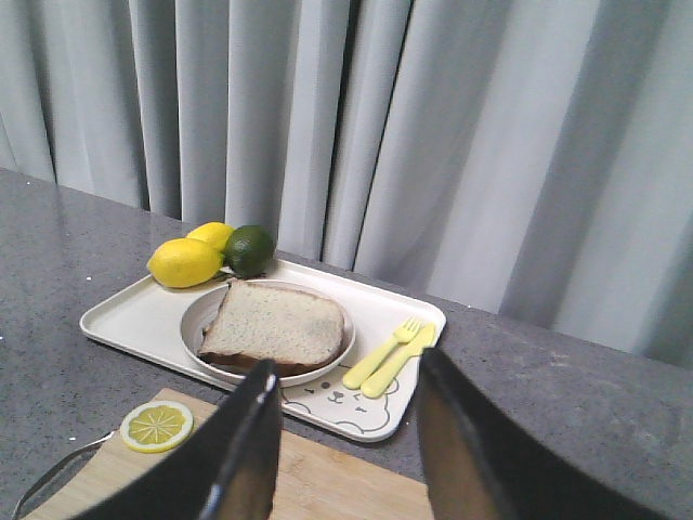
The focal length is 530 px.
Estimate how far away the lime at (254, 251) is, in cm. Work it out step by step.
Physical size ≈ 6.3 cm
Endpoints: (225, 251), (273, 251)
Size in pixels = 273 - 225 = 48 px
Distance from the camera = focal length × physical size / size in pixels = 530 × 6.3 / 48 = 69.6 cm
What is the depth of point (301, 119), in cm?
73.3
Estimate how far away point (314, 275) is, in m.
0.755
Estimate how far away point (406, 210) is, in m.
0.757
